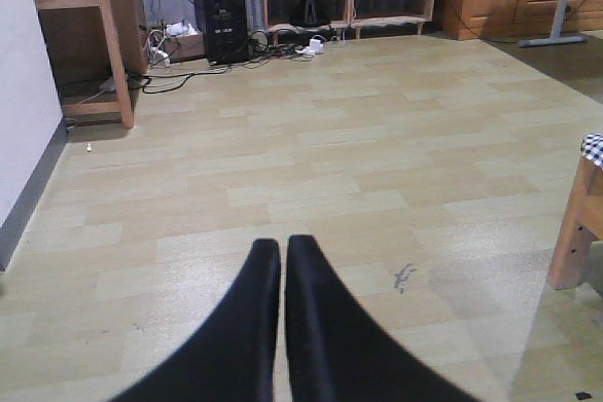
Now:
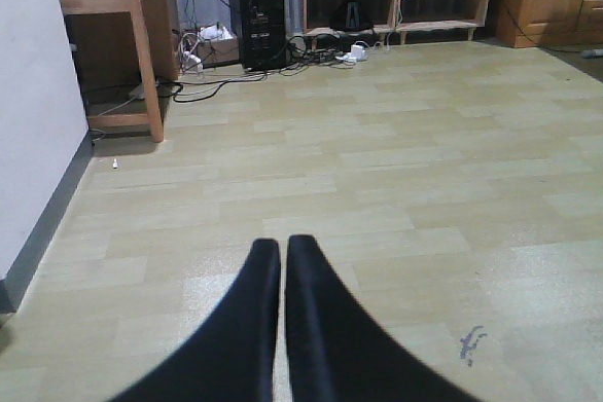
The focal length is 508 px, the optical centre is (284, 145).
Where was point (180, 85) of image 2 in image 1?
[149, 78]
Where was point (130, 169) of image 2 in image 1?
[103, 151]
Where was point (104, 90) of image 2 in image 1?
[75, 84]
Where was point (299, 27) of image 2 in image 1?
[261, 23]
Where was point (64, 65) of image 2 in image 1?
[39, 54]
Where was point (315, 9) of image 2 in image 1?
[275, 7]
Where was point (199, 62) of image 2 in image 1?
[166, 57]
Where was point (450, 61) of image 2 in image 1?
[400, 52]
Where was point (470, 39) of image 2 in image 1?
[419, 33]
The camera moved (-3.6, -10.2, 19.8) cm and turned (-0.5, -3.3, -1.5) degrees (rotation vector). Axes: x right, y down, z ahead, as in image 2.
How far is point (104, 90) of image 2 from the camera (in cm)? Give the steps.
In image 1: (75, 84)
Lens distortion: small
With the camera's turn undone = (75, 84) rotated by (0.5, 3.3, 1.5) degrees = (110, 76)
Disparity in y = 76 - 90 = -14 px
Pixels from centre = 76 - 145 = -69 px
Depth = (focal length * move down - pixels from centre * move ahead) / disparity = (508 * (-10.2) - (-69) * 19.8) / (-14) = (-5181.6 - (-1366.2)) / (-14) = -3815.4 / (-14) = 272.5 cm
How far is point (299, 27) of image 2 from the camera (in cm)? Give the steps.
In image 1: (261, 23)
Lens distortion: small
With the camera's turn undone = (261, 23) rotated by (0.5, 3.3, 1.5) degrees = (294, 18)
Disparity in y = 18 - 27 = -9 px, too small to triangulate
Estimated depth ≈ 352.6 cm
